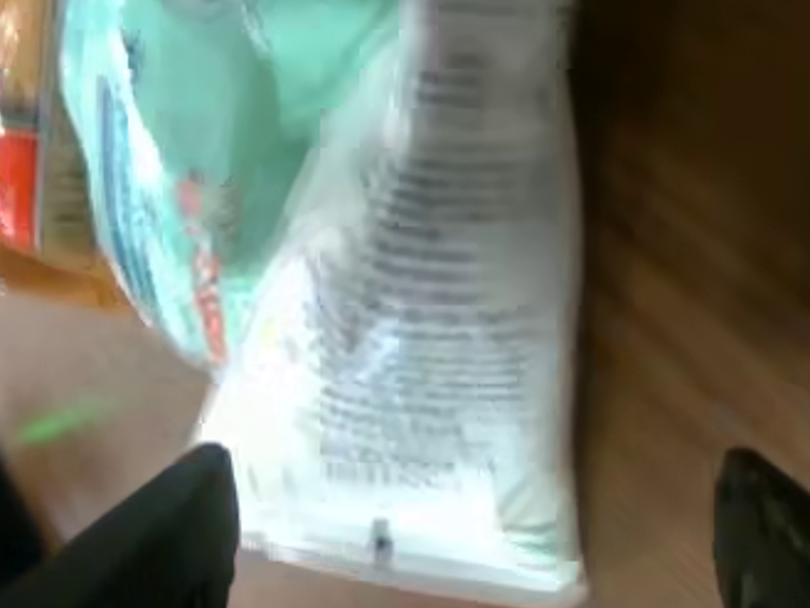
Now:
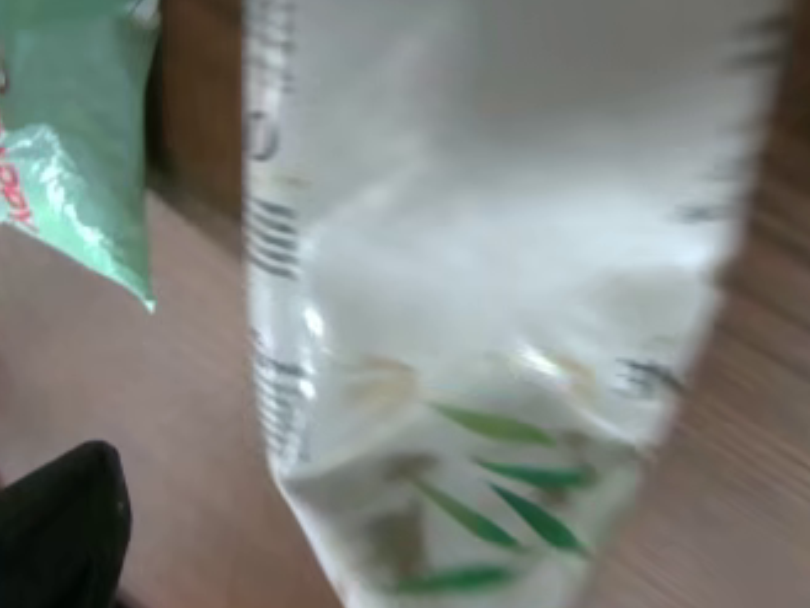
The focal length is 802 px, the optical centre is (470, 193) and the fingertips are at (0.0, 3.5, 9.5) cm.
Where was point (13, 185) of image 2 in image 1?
[217, 326]
